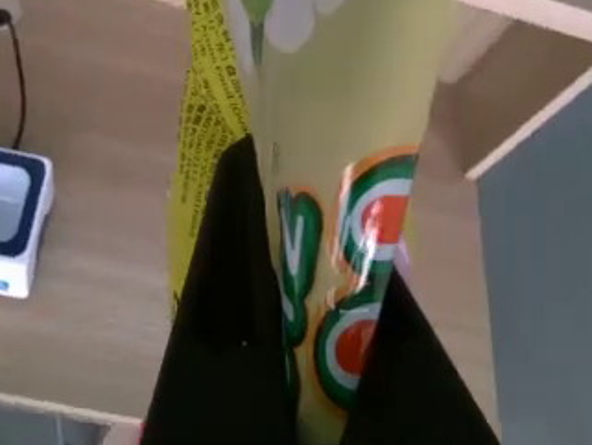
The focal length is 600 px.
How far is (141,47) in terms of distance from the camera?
63.8cm

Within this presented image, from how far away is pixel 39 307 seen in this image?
50.9 centimetres

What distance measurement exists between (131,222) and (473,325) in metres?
0.375

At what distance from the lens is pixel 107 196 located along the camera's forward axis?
0.571 m

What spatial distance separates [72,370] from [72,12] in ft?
1.242

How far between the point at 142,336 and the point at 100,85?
0.863 ft

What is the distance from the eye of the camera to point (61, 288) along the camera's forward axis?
20.57 inches

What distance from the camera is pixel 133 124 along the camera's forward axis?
1.983ft

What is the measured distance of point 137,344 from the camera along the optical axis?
532 millimetres

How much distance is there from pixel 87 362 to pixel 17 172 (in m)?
0.176

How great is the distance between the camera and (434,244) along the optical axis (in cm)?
69.9

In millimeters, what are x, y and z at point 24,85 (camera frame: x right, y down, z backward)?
(-272, -137, -570)

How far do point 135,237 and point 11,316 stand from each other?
0.133m

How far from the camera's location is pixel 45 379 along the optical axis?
0.490 m

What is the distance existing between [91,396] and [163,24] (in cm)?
39.7

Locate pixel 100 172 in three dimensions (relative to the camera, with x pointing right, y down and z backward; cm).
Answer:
(-19.4, -4.9, -57.6)

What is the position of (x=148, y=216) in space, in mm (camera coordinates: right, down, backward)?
(-146, -6, -581)

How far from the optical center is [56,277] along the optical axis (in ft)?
1.719
